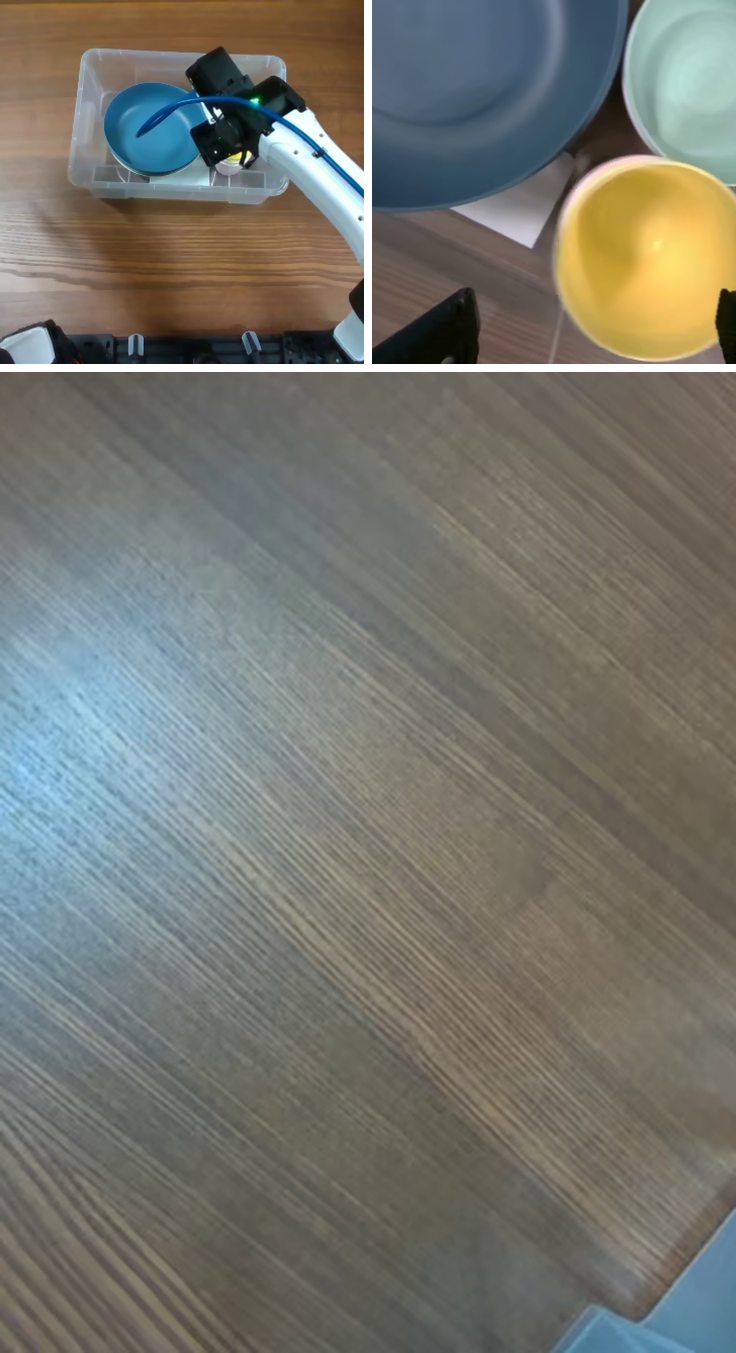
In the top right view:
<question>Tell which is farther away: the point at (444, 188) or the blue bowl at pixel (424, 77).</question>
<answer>blue bowl at pixel (424, 77)</answer>
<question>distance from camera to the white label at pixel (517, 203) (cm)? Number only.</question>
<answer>25.2</answer>
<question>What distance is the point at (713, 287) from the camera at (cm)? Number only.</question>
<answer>14.2</answer>
